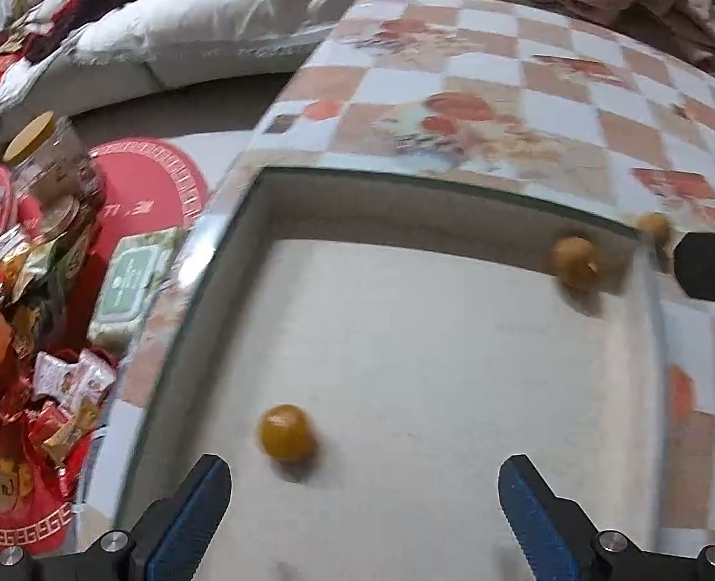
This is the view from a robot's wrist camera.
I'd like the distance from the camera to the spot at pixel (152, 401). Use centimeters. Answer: It's 14.7cm away.
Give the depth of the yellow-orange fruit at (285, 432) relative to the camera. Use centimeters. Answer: It's about 14.6cm away.
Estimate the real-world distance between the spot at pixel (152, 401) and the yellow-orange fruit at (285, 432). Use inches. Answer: Close to 2.3in.
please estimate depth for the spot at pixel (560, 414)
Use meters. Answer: Looks like 0.158m.
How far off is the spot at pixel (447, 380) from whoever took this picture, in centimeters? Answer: Somewhere near 17.1cm.
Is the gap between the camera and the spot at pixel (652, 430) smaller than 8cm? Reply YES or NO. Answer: NO
